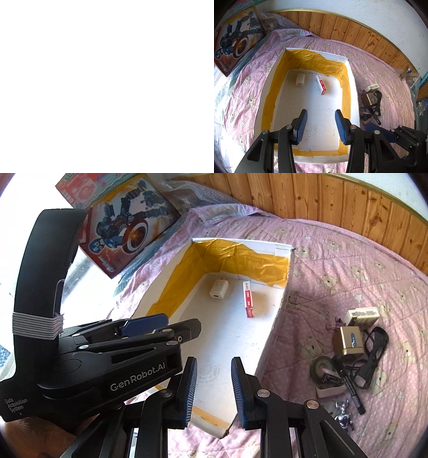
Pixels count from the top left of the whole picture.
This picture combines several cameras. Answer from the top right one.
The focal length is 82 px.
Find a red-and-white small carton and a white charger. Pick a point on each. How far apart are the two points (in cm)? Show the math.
Red-and-white small carton: at (321, 84), depth ≈ 28.8 cm
White charger: at (300, 79), depth ≈ 30.3 cm
Offset in the image plane ≈ 8.4 cm
Depth offset = 30.3 - 28.8 = 1.5 cm
Distance = √(offset in the image plane² + depth offset²) = √(8.4² + 1.5²) = 8.5 cm
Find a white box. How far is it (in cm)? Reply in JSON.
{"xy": [354, 95], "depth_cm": 20.0}
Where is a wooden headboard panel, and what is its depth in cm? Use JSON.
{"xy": [347, 30], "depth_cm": 45.4}
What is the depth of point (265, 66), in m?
0.332
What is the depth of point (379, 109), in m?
0.298
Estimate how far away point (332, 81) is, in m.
0.353
